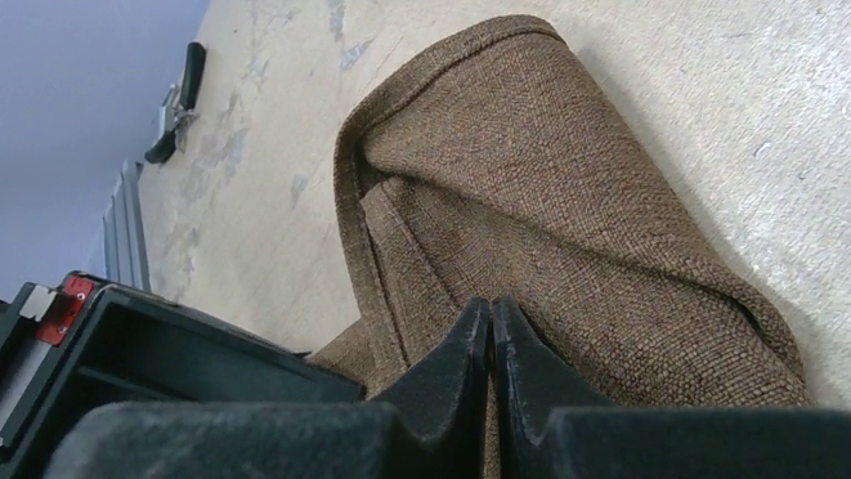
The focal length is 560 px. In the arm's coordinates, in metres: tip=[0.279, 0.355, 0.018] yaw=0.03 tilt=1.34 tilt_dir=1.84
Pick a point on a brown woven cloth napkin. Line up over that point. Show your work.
Brown woven cloth napkin: pixel (504, 193)
Where the gripper would land: (518, 315)
Offset right in the image ≈ 0.014 m, ignoring height (the point only appears left of the landing spot because of the viewpoint)
Offset up in the image ≈ 0.026 m
Image right, in the arm's axes = (cos(yaw), sin(yaw)) = (cos(0.03), sin(0.03)) = (1.000, 0.030)
Image up, in the arm's axes = (-sin(yaw), cos(yaw)) = (-0.030, 1.000)
Move = offset right × image right + offset up × image up = 0.014 × (1.000, 0.030) + 0.026 × (-0.030, 1.000) = (0.013, 0.026) m
Goal = tip + move = (0.279, 0.355) + (0.013, 0.026) = (0.292, 0.381) m
Length of the move = √(0.013² + 0.026²) = 0.029 m
Lined up before the move (within 0.02 m)? 0.029 ≥ 0.02, so no
